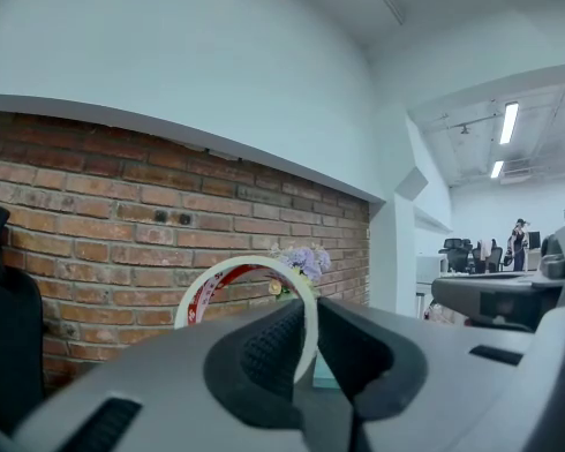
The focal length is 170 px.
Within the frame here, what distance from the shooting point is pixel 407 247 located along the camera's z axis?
3.364 ft

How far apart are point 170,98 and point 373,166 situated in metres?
1.019

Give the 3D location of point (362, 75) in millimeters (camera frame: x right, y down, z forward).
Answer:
(606, -1209, 1016)

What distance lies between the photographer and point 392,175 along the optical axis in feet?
3.124

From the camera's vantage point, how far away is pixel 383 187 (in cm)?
99.4

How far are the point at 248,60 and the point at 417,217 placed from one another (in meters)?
2.201

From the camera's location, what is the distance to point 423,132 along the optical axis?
2179 mm

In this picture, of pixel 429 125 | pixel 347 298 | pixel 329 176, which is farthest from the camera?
pixel 429 125

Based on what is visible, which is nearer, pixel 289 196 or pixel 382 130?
pixel 289 196

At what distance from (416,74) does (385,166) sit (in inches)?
33.50

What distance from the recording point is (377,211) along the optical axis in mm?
1047

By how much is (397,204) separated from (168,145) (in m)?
1.211

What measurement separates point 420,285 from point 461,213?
16.381 ft

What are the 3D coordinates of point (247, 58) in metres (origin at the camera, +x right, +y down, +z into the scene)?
(-0.151, -0.611, 0.484)

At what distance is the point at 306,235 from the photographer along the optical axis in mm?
773

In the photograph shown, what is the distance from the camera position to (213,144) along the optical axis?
19.12 inches

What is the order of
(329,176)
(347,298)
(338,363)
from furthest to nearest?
1. (347,298)
2. (329,176)
3. (338,363)

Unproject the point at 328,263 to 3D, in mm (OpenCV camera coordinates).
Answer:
(140, 119, 527)

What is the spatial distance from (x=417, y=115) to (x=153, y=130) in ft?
5.356

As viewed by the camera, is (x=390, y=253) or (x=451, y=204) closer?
(x=390, y=253)

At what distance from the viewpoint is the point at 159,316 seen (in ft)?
1.450

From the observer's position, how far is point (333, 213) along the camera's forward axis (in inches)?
35.08
